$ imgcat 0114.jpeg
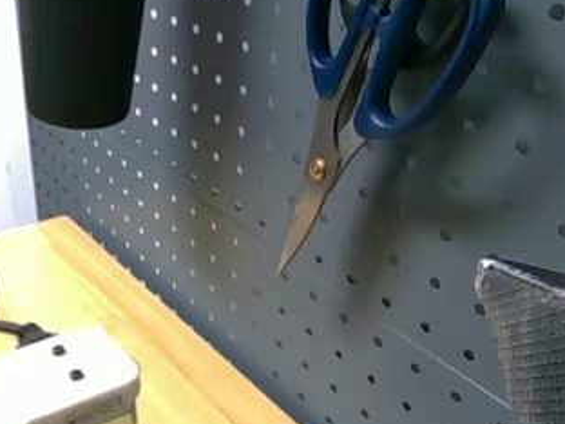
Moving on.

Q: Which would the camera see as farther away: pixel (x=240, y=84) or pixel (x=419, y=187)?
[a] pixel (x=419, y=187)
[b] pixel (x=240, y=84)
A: [b]
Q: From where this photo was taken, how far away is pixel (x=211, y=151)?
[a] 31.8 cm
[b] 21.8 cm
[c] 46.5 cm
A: [c]
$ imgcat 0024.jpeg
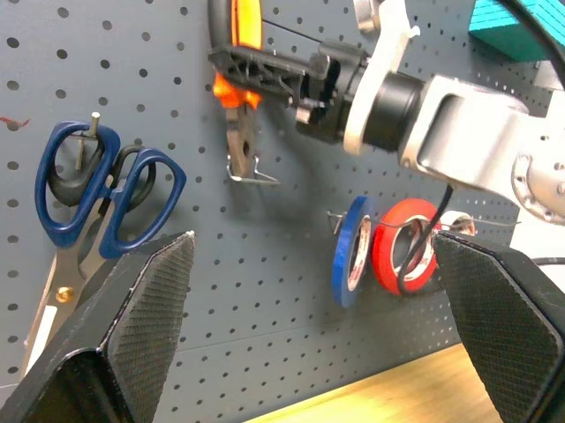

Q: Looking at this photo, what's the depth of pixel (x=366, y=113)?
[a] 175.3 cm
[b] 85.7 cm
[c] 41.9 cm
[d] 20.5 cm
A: [d]
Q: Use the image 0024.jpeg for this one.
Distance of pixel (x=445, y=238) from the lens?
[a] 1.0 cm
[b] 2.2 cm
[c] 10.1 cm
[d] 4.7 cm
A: [c]
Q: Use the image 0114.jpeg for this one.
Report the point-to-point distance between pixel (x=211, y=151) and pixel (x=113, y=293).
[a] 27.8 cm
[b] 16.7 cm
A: [b]
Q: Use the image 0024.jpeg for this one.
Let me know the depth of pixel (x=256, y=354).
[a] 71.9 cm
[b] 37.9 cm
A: [b]
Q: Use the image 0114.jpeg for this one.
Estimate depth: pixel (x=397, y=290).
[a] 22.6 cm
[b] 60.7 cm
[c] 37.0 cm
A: [c]
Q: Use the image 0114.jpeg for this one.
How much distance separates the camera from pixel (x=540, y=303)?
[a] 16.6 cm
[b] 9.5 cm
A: [b]
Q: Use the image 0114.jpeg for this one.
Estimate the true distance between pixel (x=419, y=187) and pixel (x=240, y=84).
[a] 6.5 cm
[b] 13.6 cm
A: [b]
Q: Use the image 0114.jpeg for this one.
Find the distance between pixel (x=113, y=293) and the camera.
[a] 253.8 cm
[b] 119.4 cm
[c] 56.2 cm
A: [c]
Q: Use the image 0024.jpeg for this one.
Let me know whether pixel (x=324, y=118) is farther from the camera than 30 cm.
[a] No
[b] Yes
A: [a]
